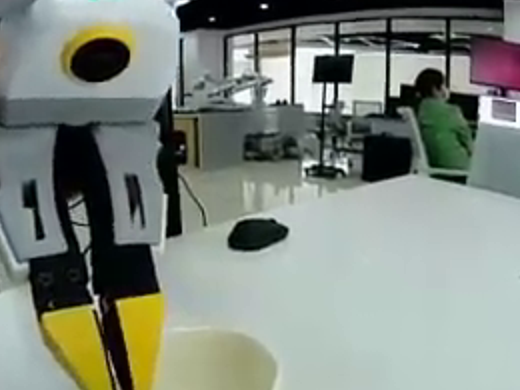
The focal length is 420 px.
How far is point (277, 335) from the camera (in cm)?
41.7
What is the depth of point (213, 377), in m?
0.213
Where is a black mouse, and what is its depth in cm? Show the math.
Position in the image: (253, 235)
Endpoints: (229, 235), (287, 235)
Size in the image = 287 - 229 = 58 px
Physical size ≈ 9.1 cm
Depth = focal length * physical size / size in the image = 420 * 9.1 / 58 = 65.9 cm
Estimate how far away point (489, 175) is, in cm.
107.0
